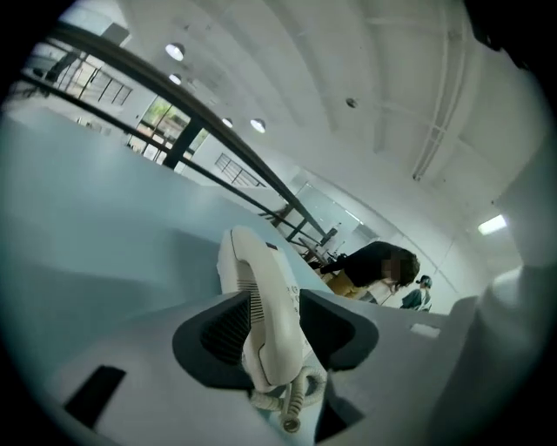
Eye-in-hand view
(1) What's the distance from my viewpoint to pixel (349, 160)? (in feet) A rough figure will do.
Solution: 10
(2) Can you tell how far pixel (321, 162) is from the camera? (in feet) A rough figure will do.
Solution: 12
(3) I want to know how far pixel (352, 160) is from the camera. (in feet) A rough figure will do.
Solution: 10
